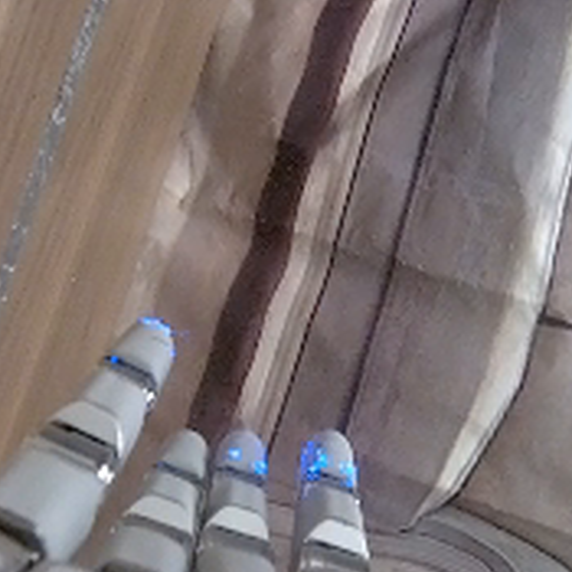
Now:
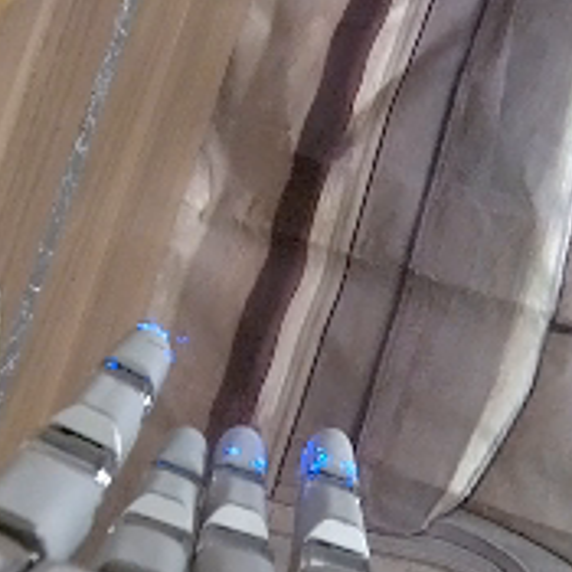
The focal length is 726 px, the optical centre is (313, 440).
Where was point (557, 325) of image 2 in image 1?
[546, 318]
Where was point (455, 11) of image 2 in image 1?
out of view
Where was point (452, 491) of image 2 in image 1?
[440, 488]
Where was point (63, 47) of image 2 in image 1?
[40, 6]
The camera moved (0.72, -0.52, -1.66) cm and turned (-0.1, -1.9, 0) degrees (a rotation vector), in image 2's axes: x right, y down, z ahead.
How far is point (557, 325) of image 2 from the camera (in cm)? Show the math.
Match in image 1: (546, 318)
Lens distortion: small, but non-square pixels can throw off triangulation
Estimated depth ~ 56.3 cm
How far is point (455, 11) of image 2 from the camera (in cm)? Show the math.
Match in image 1: out of view, so can't triangulate
Estimated depth ~ 64.4 cm
